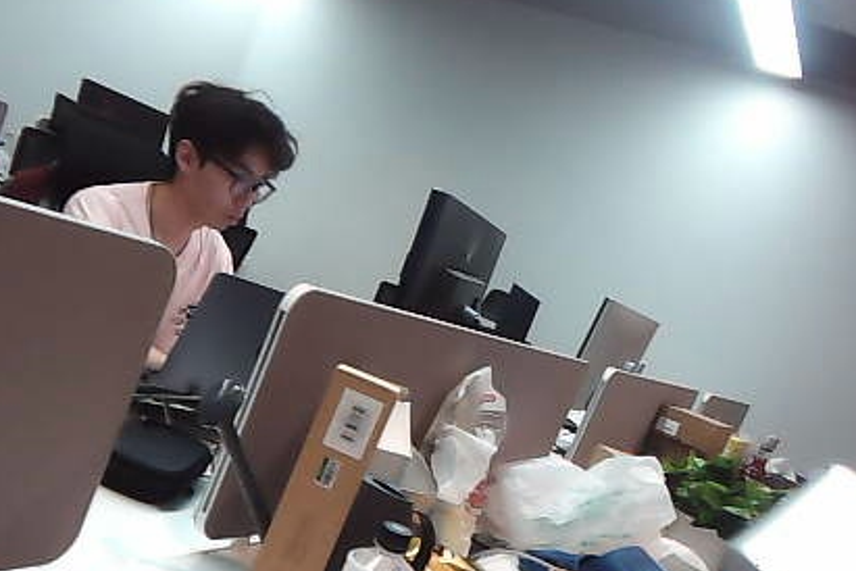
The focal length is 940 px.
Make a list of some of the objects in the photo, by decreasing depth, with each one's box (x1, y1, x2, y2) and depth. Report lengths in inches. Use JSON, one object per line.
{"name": "gray desk partition", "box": [698, 394, 750, 431], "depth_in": 129.3}
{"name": "black computer monitor", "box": [575, 298, 660, 408], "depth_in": 121.2}
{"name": "brown cardboard box", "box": [648, 406, 733, 461], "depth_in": 111.8}
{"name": "gray desk partition", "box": [569, 371, 698, 465], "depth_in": 98.0}
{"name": "black computer monitor", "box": [383, 190, 506, 327], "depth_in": 66.7}
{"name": "white plastic bag", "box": [485, 456, 677, 554], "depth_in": 63.5}
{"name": "white plastic bag", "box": [421, 367, 506, 504], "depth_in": 55.2}
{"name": "gray desk partition", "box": [202, 288, 585, 538], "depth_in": 42.4}

